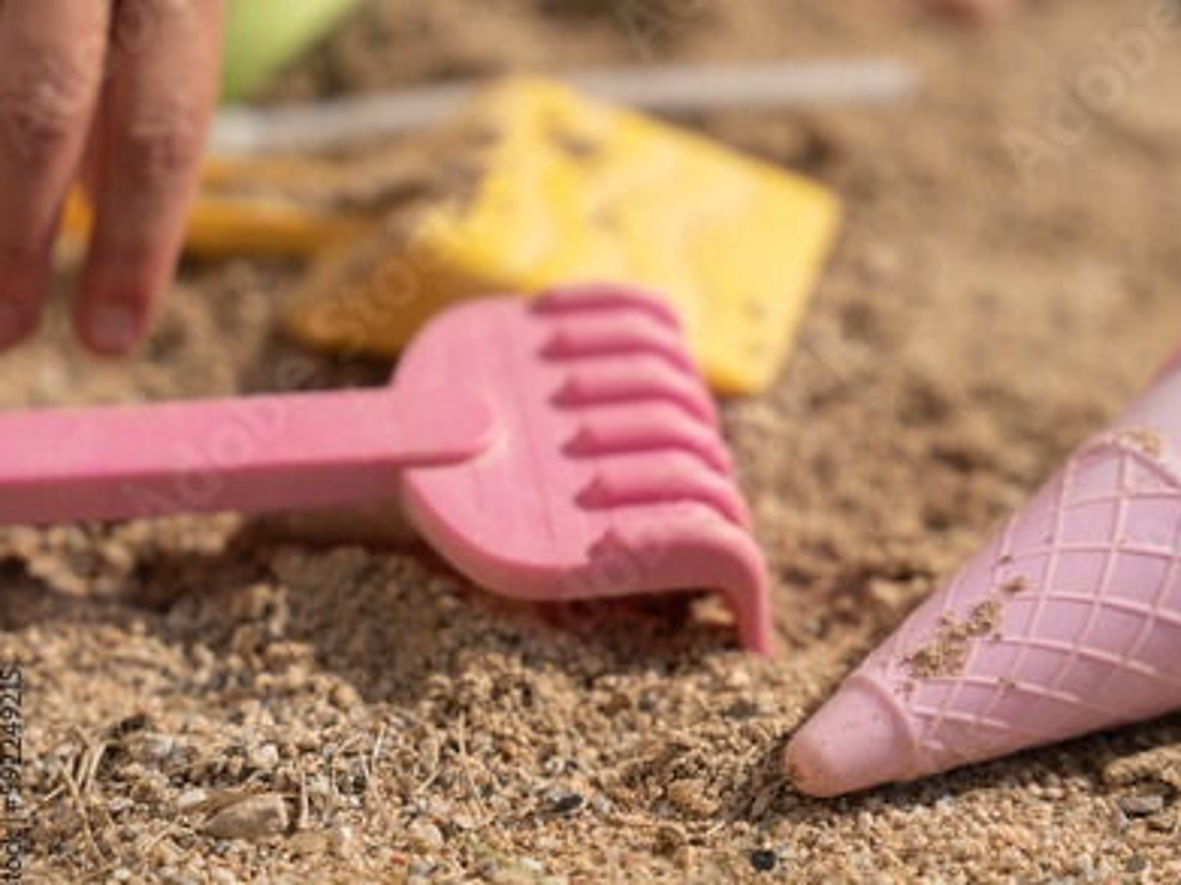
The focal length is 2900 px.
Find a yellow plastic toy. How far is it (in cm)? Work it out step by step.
Pixel: (590, 231)
Endpoints: (318, 261), (832, 225)
Size in the image = √((832 - 318)² + (261 - 225)²) = 515 px
Actual size ≈ 11.5 cm
Depth = focal length × actual size / size in the image = 2900 × 11.5 / 515 = 64.8 cm
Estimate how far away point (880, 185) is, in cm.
72.6
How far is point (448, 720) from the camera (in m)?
0.509
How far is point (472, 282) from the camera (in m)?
0.613
